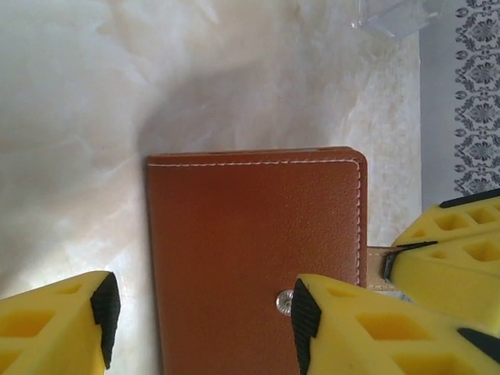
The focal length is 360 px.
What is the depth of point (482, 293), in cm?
12.2
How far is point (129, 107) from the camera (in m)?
0.125
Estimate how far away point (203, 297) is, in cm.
13.0
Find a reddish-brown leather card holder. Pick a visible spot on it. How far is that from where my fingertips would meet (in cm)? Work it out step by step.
Where the fingertips would meet: at (205, 290), depth ≈ 9.4 cm
Reddish-brown leather card holder: at (243, 220), depth ≈ 12.3 cm
Forward = object depth - fingertip depth = 12.3 - 9.4 = 2.9 cm
Right of the fingertips ≈ 1.3 cm
Down from the fingertips ≈ -1.3 cm
Distance = √(forward² + right² + down²) = √(2.9² + 1.3² + (-1.3)²) = 3.4 cm
